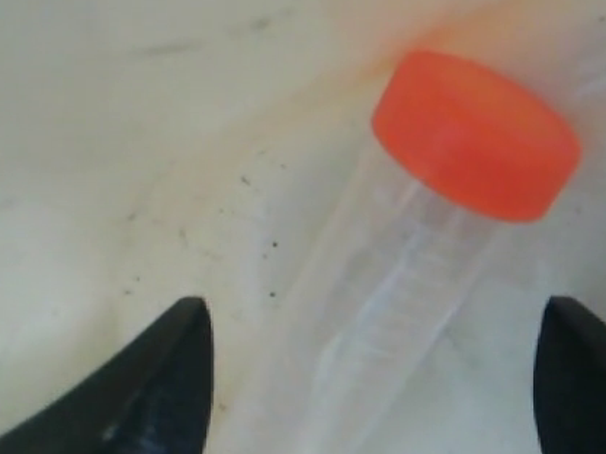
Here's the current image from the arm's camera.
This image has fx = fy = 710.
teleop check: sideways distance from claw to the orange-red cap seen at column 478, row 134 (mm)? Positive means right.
+17
